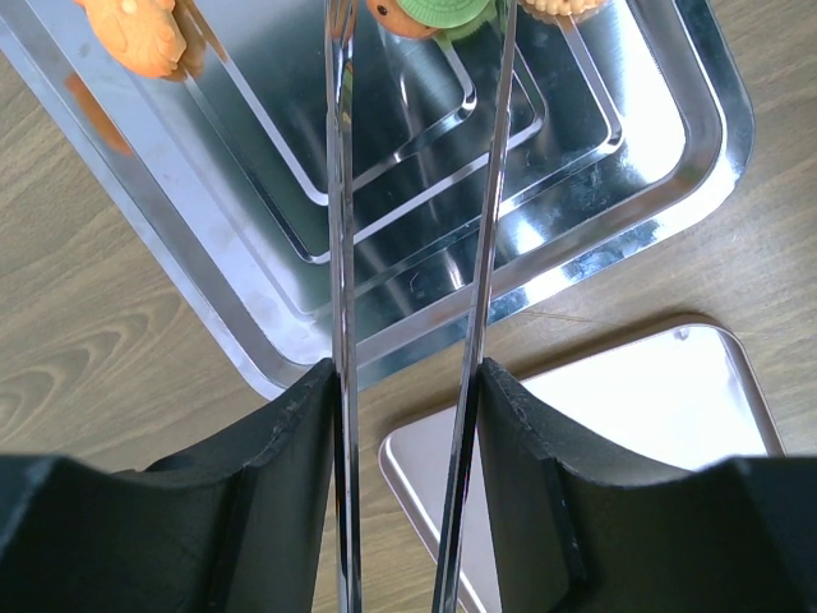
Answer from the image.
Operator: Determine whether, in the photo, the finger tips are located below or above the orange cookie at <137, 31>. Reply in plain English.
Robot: In the photo, the finger tips are below the orange cookie at <137, 31>.
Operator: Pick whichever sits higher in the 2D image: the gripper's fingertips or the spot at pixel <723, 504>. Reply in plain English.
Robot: The gripper's fingertips are higher in the 2D image.
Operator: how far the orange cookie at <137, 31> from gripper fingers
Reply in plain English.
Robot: Approximately 189 millimeters.
